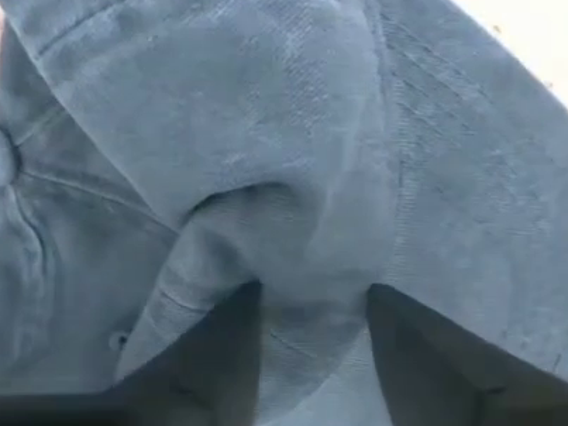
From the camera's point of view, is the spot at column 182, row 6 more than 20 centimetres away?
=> no
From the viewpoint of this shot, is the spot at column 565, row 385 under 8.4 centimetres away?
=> yes
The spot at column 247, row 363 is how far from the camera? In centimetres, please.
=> approx. 7.9 centimetres
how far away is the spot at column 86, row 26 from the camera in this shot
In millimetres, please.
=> approx. 98 millimetres
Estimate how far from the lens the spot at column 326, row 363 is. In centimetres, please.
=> approx. 11.9 centimetres
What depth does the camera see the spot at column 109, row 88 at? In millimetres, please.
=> approx. 103 millimetres
